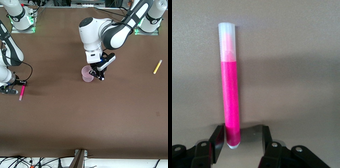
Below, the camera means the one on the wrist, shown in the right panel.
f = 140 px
width of the magenta pen at (229,94) in meters? Just the number.
Answer:
0.016
The magenta pen at (229,94) is how far from the camera in meters? Just the number.
Answer:
0.137
How long is the magenta pen at (229,94), measured along its longest visible side in meters? Just the number.
Answer:
0.131
